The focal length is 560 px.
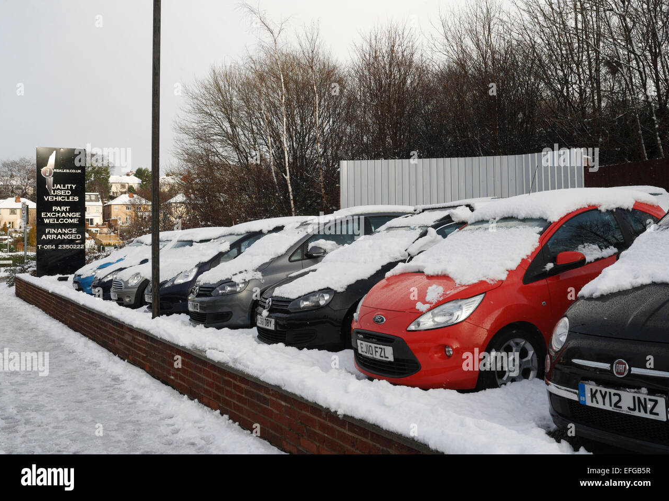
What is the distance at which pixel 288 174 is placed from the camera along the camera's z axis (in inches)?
831

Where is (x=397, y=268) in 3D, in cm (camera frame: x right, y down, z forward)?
(62, 18, 546)

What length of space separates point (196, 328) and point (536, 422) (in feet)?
15.3

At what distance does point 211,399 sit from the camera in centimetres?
561

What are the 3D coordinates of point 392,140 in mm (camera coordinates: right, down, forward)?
(2272, -4324, 21869)

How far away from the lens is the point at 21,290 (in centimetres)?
1859

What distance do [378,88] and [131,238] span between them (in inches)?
585

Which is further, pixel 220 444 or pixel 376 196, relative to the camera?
pixel 376 196

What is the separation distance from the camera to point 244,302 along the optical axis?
25.9 ft

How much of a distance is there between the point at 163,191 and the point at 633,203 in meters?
44.0

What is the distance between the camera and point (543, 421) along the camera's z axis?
144 inches

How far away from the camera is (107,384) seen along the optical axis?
7144 mm

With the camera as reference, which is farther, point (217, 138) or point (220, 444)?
point (217, 138)

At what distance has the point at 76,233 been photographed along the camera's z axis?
19.8 metres

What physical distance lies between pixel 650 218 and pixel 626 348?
3013 millimetres

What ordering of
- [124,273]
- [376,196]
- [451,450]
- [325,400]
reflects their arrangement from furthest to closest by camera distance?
1. [376,196]
2. [124,273]
3. [325,400]
4. [451,450]

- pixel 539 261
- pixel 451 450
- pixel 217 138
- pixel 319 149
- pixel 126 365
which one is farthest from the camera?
pixel 217 138

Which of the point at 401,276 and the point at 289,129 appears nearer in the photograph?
the point at 401,276

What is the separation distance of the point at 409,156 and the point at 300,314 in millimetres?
16578

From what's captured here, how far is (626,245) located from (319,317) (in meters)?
3.11

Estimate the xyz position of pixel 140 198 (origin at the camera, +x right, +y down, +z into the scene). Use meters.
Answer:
(-15.66, -4.18, 45.04)

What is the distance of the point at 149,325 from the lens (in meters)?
7.38

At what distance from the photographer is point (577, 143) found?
15.2 metres
